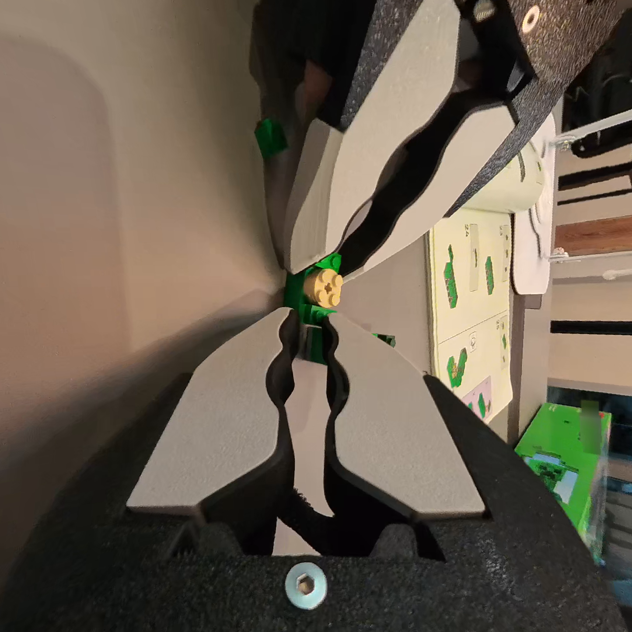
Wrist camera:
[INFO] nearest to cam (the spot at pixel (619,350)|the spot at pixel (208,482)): the spot at pixel (208,482)
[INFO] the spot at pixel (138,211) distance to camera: 111 millimeters
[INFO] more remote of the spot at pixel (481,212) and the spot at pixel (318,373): the spot at pixel (481,212)
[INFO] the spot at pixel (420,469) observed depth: 68 millimeters
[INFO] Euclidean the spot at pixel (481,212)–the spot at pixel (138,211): 286 millimeters
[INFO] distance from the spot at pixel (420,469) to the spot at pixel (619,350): 3885 millimeters
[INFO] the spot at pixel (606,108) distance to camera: 1424 millimeters
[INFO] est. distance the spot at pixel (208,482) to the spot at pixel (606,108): 1940 millimeters
